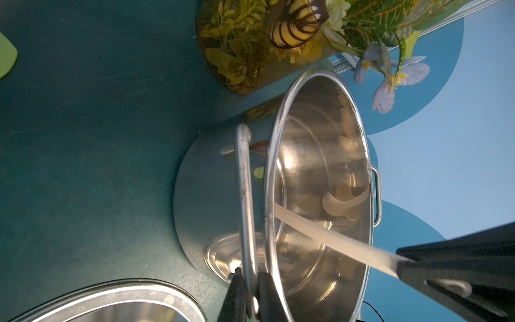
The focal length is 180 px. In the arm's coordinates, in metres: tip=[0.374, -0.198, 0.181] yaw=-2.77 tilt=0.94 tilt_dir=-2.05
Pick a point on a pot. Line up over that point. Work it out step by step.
Pot: pixel (209, 195)
Going straight down, the gripper lands at: (255, 268)
Offset right in the picture ≈ 0.023 m (measured in the arm's xy plane; from this camera angle, the point appears left of the landing spot)
Offset up in the picture ≈ 0.032 m
Picture right, in the arm's axes = (cos(yaw), sin(yaw)) = (cos(-2.77), sin(-2.77)) = (-0.932, -0.363)
Picture up, in the arm's axes = (-sin(yaw), cos(yaw)) = (0.363, -0.932)
Move = offset right * picture right + offset up * picture up = 0.023 * (-0.932, -0.363) + 0.032 * (0.363, -0.932) = (-0.010, -0.038) m
Goal = tip + move = (0.374, -0.198) + (-0.010, -0.038) = (0.364, -0.236) m
Length of the move = sqrt((-0.010)^2 + (-0.038)^2) = 0.039 m
Lined up to begin with (within 0.02 m)? 0.039 >= 0.02, so no
